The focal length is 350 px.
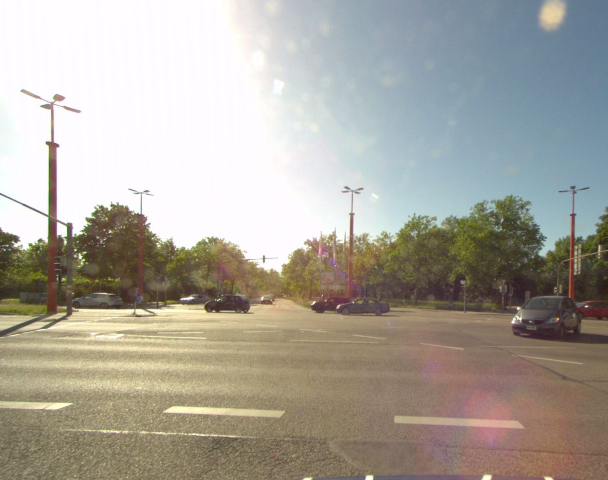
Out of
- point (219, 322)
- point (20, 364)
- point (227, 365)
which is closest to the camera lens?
point (227, 365)

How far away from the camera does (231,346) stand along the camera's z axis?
1117 cm

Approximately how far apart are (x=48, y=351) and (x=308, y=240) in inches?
1607

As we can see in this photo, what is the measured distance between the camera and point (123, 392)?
6.20 meters

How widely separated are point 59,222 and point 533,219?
193ft

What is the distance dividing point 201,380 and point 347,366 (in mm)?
3082

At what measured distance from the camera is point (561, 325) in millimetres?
11211

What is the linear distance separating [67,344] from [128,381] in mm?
6319

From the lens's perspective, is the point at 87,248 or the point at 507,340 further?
the point at 87,248

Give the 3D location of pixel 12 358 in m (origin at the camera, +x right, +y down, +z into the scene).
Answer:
(-6.96, 2.99, 9.66)

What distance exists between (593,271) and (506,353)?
4110 cm

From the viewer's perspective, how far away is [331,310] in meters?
31.3

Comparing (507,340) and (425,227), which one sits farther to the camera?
(425,227)

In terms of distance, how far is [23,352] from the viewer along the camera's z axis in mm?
10538

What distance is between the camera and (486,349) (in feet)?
32.8

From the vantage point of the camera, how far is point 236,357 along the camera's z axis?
921cm

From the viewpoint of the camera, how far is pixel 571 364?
7.52 metres

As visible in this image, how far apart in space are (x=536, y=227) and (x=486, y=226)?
734 centimetres

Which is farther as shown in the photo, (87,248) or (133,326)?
(87,248)

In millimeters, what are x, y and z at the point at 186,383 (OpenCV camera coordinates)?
(-2133, 2696, 6653)

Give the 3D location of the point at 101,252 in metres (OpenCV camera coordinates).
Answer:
(-26.29, 2.25, 53.22)

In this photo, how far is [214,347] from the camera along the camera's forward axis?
35.9ft

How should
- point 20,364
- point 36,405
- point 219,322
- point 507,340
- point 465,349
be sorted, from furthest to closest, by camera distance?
point 219,322 > point 507,340 > point 465,349 > point 20,364 > point 36,405
